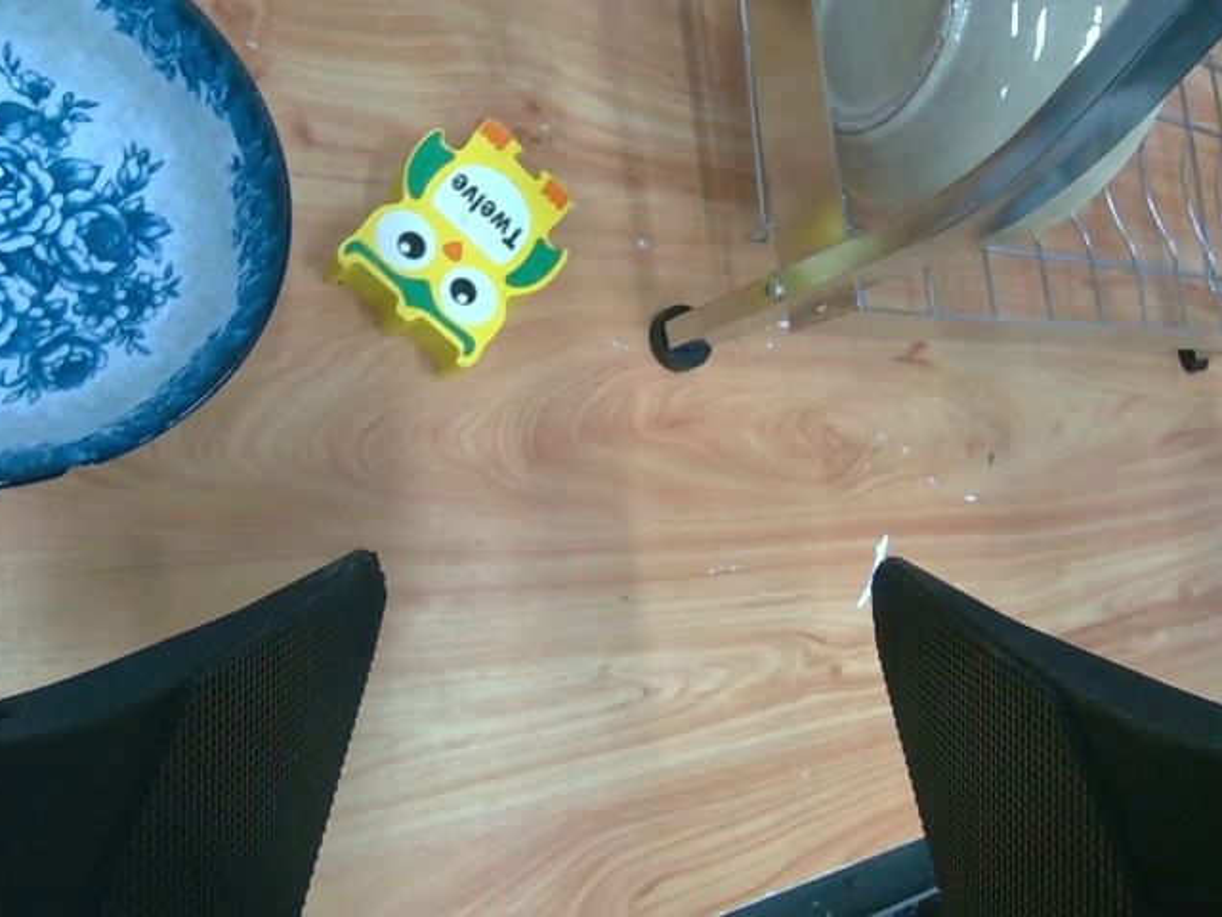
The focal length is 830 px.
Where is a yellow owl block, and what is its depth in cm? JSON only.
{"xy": [447, 256], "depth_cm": 23.7}
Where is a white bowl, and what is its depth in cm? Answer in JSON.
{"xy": [948, 67], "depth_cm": 21.9}
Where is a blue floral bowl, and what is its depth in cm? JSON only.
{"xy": [48, 201], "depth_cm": 19.3}
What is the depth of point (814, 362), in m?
0.332
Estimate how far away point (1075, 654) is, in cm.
9.8
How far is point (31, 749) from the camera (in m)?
0.063
